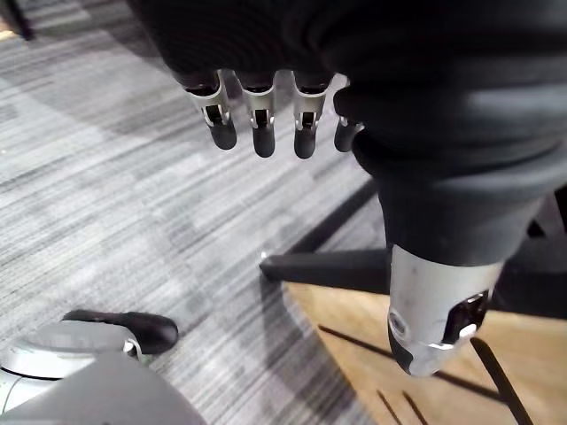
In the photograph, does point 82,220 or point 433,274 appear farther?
point 82,220

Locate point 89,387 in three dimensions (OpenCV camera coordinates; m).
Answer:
(-0.171, 0.142, 0.227)

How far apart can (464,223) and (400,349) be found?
0.224 feet

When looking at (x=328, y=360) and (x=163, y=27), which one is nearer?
(x=163, y=27)

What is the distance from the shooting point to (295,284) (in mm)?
526

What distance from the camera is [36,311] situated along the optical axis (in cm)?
46.1

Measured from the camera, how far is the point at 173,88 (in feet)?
2.086

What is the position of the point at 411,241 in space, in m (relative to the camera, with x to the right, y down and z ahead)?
(0.034, 0.006, 0.075)

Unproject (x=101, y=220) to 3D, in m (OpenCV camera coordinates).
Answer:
(-0.372, -0.001, 0.527)

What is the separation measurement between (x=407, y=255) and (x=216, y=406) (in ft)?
2.023

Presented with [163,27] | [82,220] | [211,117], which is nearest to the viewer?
[163,27]

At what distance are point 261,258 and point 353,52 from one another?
60.6cm

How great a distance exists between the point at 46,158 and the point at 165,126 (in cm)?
22.8

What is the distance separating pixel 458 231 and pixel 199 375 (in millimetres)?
609

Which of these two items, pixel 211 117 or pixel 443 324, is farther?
pixel 211 117

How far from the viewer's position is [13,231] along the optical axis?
1.548 feet

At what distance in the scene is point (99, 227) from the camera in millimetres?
523

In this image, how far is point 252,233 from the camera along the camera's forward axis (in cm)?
64.4

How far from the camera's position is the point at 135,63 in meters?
0.615

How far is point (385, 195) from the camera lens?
0.072 m

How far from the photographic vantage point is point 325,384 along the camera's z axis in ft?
2.113

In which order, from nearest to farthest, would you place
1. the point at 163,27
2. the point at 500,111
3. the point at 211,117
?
the point at 500,111
the point at 163,27
the point at 211,117

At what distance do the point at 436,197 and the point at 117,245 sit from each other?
60.0cm
